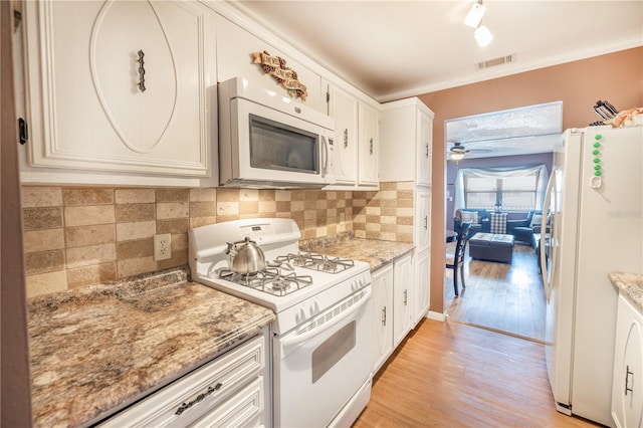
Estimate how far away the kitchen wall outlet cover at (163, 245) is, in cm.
131.2
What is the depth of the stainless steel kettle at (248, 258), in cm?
132.2
